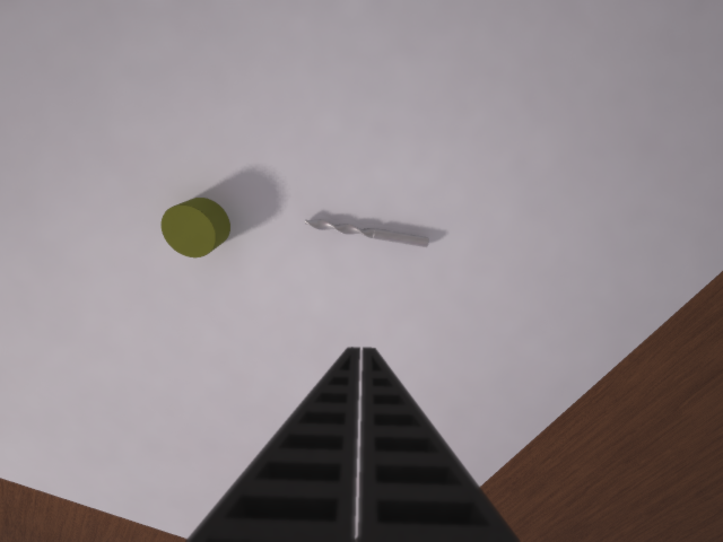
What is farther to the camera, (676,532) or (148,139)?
(676,532)

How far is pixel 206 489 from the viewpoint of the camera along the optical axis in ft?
1.172

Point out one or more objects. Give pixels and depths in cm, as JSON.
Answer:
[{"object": "cylinder", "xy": [196, 227], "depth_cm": 20.6}]

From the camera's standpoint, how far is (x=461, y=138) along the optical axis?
0.647ft

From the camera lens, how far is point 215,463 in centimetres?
33.8

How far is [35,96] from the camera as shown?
0.656 ft

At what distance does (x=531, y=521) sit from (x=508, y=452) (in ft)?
6.044

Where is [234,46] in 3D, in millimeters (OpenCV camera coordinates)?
(-72, -128, 184)

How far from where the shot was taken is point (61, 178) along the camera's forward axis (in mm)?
221

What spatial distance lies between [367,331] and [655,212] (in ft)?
0.694

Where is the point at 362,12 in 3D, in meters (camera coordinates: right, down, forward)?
(0.000, -0.140, 0.174)

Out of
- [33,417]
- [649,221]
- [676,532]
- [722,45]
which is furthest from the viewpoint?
[676,532]

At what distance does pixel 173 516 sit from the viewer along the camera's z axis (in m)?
0.383

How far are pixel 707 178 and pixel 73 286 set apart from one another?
1.483 feet

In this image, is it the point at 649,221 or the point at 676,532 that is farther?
the point at 676,532

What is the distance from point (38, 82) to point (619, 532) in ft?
8.233

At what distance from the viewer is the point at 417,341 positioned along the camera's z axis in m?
0.261

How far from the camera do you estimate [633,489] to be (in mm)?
1481
